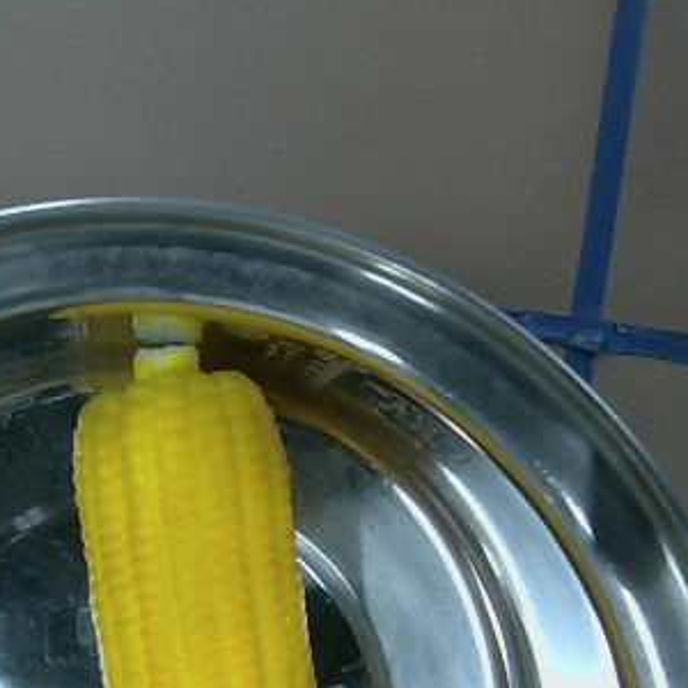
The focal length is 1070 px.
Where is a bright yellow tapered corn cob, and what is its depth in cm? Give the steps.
Pixel: (182, 462)
Edges: (104, 674), (309, 648)
Apparent size = √((309 - 104)² + (674 - 648)²) = 207 px
Real size ≈ 4.5 cm
Depth = focal length × real size / apparent size = 1070 × 4.5 / 207 = 23.3 cm
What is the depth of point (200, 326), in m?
0.22
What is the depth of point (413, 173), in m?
0.34
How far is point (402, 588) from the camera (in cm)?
28.6
